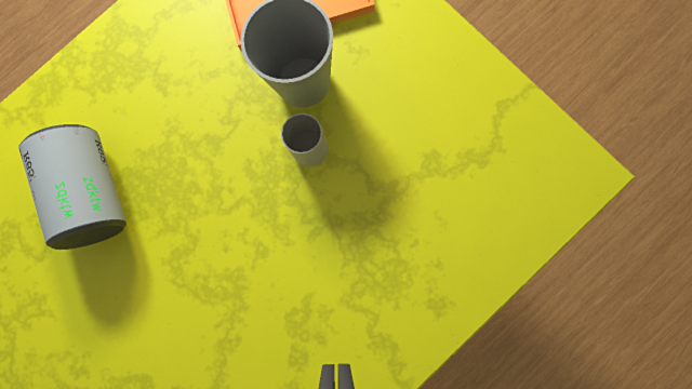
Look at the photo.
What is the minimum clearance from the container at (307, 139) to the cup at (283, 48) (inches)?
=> 0.8
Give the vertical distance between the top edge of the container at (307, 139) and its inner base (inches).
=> 2.3
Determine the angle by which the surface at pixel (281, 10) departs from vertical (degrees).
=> 7
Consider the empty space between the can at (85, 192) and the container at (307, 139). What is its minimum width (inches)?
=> 7.1
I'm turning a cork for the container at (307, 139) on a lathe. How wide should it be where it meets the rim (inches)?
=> 1.5
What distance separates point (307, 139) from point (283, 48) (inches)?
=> 3.9
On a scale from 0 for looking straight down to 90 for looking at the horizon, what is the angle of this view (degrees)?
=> 9
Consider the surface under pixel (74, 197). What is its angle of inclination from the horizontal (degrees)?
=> 24
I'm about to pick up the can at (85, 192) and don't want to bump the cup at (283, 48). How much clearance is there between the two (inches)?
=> 7.3
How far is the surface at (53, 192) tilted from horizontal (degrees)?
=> 1
